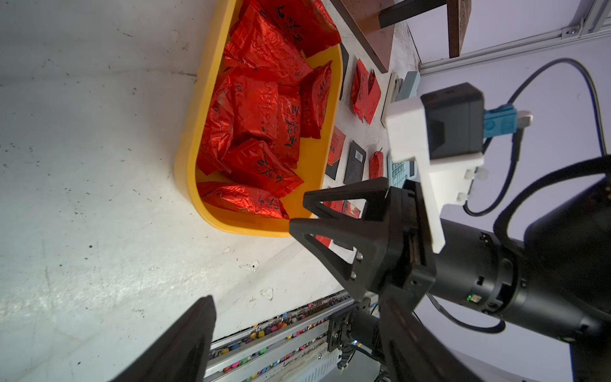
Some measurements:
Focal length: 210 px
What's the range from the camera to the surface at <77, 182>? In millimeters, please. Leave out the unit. 157
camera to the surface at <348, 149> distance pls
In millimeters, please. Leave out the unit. 450
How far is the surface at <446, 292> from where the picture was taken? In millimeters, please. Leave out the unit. 156
